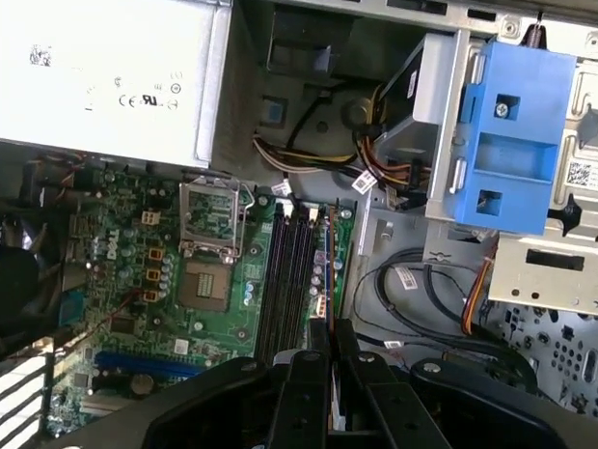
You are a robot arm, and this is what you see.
What's the z-distance of point (433, 58) from the camera? Give it in m. Reply in plain English.
Answer: The distance between the camera and point (433, 58) comes out to 0.177 m.
What's the z-distance of point (61, 407) from the camera? Give it in m. Reply in plain English.
Answer: The distance between the camera and point (61, 407) comes out to 0.342 m.
What's the z-distance of point (253, 269) from the camera? Give it in m. Reply in plain English.
Answer: The distance between the camera and point (253, 269) comes out to 0.331 m.
